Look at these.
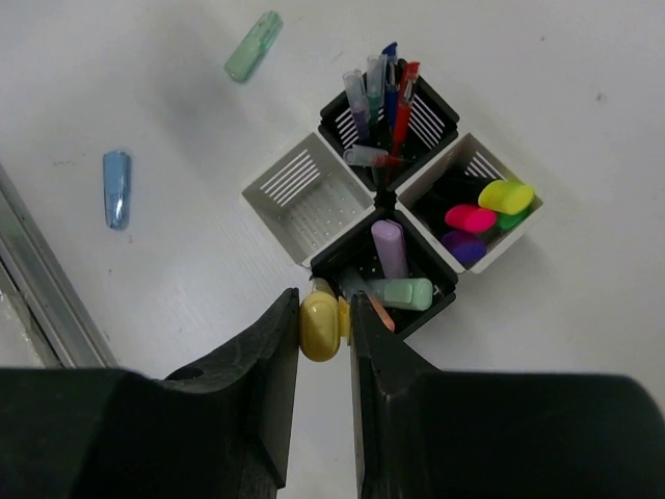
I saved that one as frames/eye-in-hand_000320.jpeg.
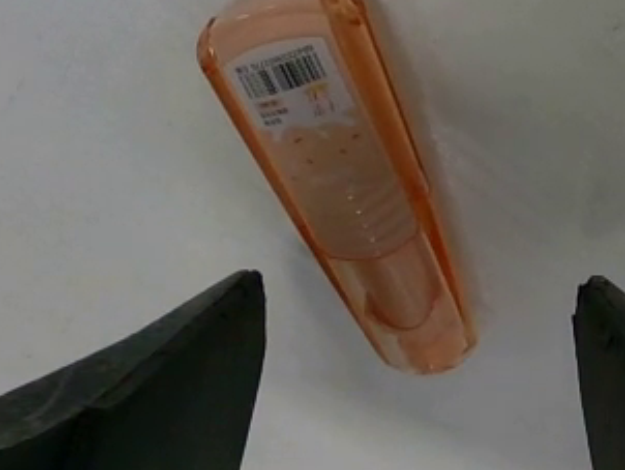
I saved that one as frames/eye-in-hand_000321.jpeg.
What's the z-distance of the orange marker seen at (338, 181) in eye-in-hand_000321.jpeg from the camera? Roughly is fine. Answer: 136 mm
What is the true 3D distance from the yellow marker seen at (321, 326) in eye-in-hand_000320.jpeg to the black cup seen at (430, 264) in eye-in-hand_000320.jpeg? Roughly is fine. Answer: 207 mm
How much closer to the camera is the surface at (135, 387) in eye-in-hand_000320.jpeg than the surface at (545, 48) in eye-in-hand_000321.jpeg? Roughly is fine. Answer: 95 mm
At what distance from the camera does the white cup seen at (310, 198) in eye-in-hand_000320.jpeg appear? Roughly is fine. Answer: 415 mm
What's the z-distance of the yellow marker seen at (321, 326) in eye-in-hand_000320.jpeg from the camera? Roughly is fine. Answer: 106 mm
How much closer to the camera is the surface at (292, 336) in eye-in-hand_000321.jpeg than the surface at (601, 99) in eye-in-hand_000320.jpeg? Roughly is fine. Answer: 213 mm
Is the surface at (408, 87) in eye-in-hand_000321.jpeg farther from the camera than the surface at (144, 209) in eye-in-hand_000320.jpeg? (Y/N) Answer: N
